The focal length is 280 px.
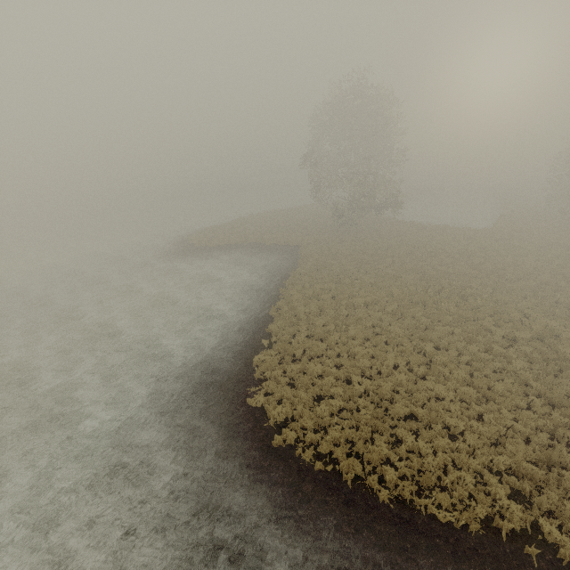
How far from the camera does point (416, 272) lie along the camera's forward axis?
25.5 m

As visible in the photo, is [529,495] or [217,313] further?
[217,313]

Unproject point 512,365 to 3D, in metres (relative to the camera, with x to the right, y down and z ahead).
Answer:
(11.29, 4.00, 14.14)

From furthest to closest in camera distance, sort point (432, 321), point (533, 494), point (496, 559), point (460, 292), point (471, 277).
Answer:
point (471, 277) > point (460, 292) > point (432, 321) > point (533, 494) > point (496, 559)

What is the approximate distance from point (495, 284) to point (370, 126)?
21.8m

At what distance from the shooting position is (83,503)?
1005 cm

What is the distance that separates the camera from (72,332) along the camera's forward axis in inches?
799

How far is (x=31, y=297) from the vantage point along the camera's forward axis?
26.0m

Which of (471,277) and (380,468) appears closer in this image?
(380,468)

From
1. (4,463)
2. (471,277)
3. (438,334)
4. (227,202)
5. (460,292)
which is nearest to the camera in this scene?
(4,463)

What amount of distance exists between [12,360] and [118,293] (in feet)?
30.3

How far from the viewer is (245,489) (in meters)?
10.1

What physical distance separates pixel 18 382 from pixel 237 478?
14.4 m

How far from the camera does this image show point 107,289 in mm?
26781

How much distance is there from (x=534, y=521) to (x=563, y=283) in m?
20.1

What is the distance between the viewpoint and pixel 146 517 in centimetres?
951

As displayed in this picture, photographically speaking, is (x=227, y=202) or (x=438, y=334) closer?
(x=438, y=334)

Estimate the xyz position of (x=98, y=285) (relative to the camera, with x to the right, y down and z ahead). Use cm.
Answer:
(-1823, 4, 2784)

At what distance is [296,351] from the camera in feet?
52.4

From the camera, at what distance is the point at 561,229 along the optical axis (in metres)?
34.8
